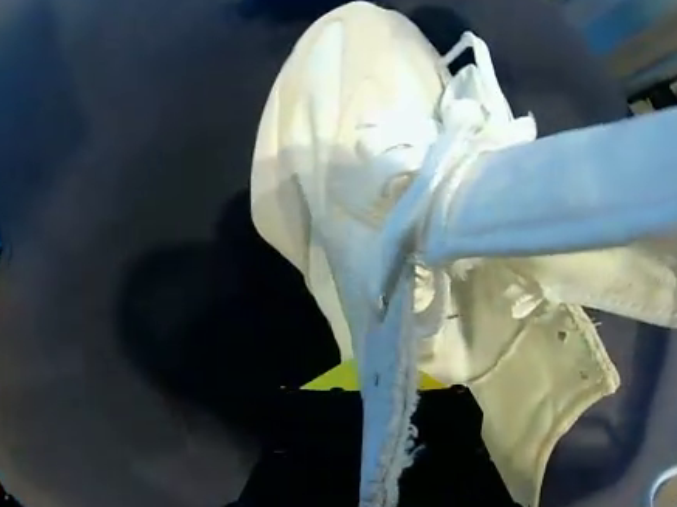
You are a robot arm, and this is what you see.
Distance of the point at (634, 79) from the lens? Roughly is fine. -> Depth: 17 inches.
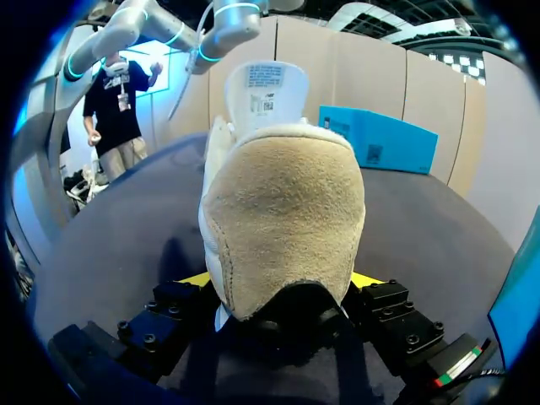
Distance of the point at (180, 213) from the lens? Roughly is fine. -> Depth: 8 inches.
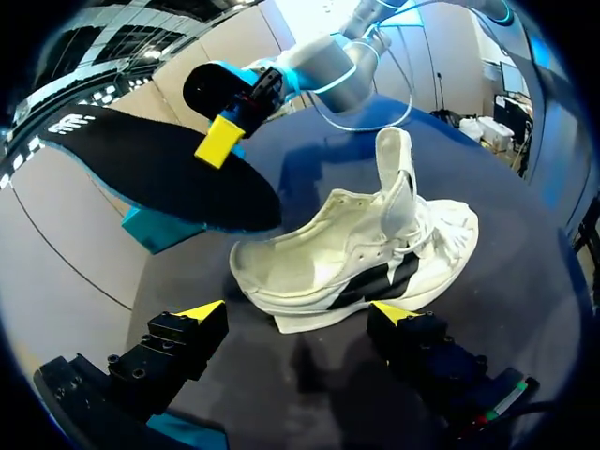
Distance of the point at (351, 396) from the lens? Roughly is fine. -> Depth: 6 inches.
